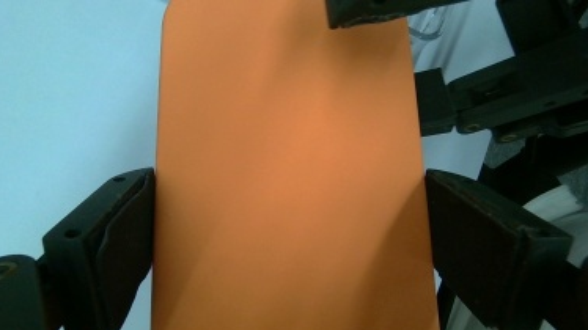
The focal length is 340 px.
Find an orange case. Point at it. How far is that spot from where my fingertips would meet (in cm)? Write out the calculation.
Where the fingertips would meet: at (297, 194), depth ≈ 11.2 cm
Orange case: at (293, 280), depth ≈ 8.2 cm
Forward = object depth - fingertip depth = 8.2 - 11.2 = -3.0 cm
Right of the fingertips ≈ -0.4 cm
Down from the fingertips ≈ 2.0 cm
Total distance = √(forward² + right² + down²) = √((-3.0)² + (-0.4)² + 2.0²) = 3.6 cm
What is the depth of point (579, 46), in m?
0.11
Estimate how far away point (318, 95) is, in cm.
9.1
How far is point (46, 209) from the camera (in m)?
0.21
